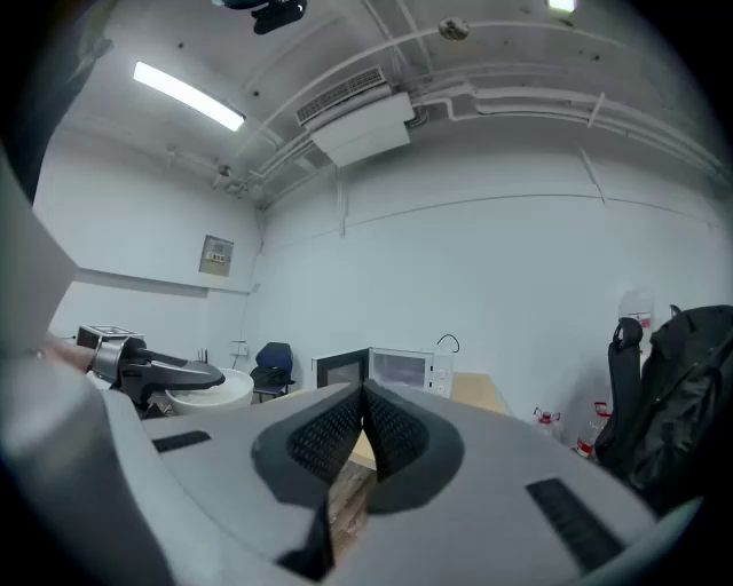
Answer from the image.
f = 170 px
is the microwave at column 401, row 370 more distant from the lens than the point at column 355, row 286 no
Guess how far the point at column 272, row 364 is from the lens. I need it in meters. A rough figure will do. 1.6m
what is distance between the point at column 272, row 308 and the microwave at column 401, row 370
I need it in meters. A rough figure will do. 2.0m
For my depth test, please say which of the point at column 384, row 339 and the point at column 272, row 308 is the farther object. the point at column 272, row 308
